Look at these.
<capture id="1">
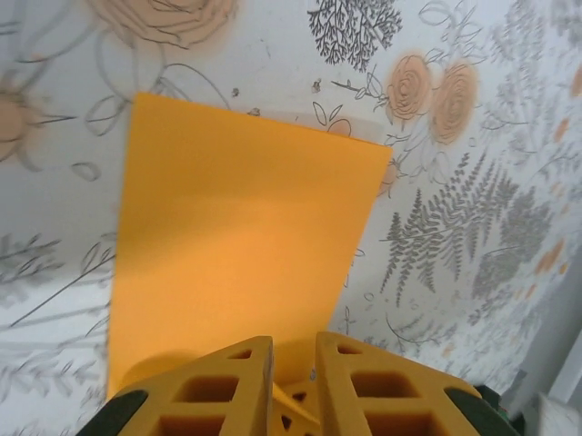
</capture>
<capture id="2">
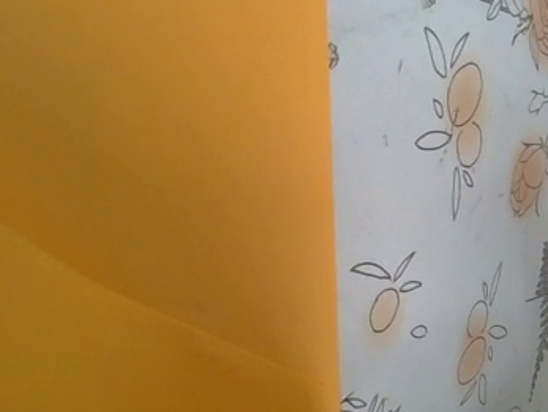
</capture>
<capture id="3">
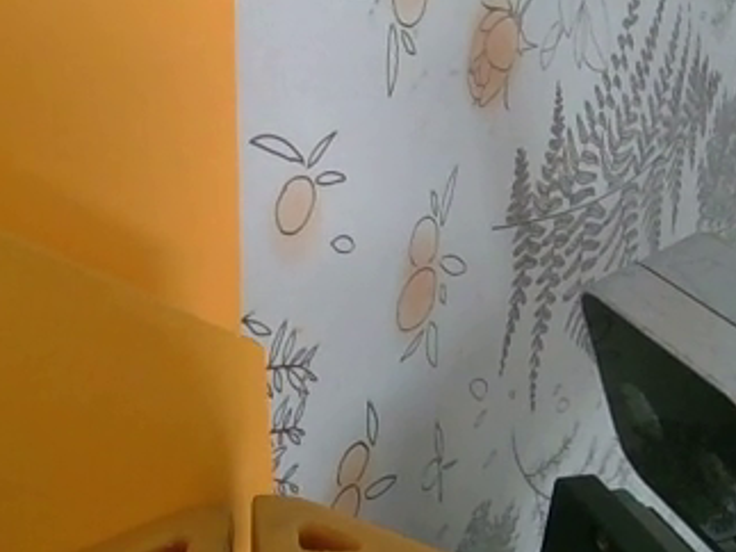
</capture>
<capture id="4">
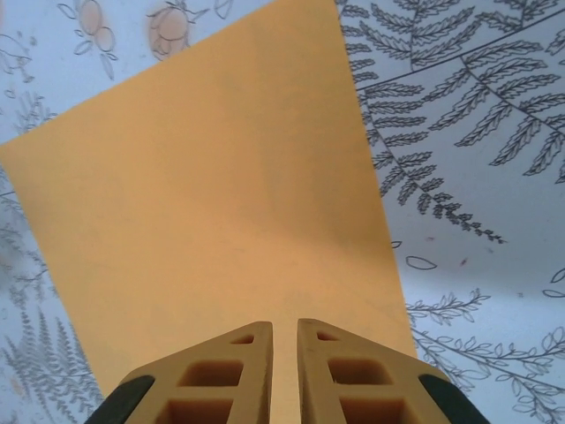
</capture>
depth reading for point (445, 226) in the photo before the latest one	159 mm.
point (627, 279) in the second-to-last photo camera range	148 mm.
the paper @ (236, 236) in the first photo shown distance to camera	124 mm.
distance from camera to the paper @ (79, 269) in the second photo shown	62 mm.
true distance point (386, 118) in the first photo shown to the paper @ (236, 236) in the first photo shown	82 mm.
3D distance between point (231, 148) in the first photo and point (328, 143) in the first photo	41 mm.
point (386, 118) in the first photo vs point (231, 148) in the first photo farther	Point (386, 118) in the first photo.
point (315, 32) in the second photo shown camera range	76 mm.
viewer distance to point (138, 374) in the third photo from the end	67 mm.
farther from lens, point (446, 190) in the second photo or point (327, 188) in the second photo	Point (446, 190) in the second photo.
